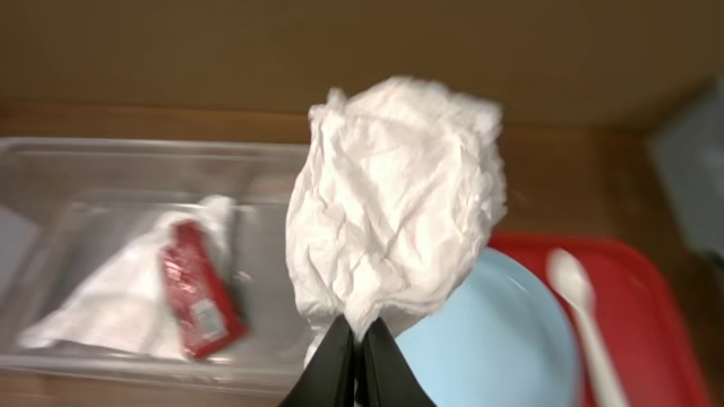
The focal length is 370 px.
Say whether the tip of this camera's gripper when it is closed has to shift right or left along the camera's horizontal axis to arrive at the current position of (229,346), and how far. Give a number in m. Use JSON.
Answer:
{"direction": "left", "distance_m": 0.122}

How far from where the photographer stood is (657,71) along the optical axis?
0.393m

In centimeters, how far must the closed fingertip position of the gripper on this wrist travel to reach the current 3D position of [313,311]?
1.4

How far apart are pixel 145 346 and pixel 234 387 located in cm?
9.4

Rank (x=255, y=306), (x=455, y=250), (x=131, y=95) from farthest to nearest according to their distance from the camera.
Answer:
(x=131, y=95) → (x=255, y=306) → (x=455, y=250)

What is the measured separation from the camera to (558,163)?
44.8 centimetres

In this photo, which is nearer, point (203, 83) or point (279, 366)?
point (279, 366)

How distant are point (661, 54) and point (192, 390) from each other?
562 millimetres

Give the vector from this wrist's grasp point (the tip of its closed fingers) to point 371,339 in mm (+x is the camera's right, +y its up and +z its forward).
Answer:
(3, 5, -18)

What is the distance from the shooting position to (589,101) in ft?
1.431

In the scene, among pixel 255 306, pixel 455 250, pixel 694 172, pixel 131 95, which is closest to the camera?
pixel 455 250

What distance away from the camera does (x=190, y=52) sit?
0.405 meters

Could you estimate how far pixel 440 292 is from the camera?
0.099 metres

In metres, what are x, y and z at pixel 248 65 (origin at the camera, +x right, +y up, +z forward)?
(-0.131, 0.160, 0.418)

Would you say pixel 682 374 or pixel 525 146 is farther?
pixel 525 146

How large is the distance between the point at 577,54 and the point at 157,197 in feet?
1.569

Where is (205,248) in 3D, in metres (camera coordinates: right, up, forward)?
(-0.152, -0.042, 0.355)

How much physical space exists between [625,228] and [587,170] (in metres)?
0.081

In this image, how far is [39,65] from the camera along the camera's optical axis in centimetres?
43.2

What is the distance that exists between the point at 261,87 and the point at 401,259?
40.5 centimetres

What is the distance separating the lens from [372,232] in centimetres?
10.2

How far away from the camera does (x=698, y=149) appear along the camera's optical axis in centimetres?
39.1

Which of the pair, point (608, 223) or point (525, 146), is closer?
point (608, 223)

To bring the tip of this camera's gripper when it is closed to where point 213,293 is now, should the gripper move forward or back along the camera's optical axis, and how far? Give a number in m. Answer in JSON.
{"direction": "forward", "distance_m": 0.235}

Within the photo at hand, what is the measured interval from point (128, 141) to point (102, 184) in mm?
98

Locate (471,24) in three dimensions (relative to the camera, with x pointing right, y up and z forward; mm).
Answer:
(106, 177, 357)

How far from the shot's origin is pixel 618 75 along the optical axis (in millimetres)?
399
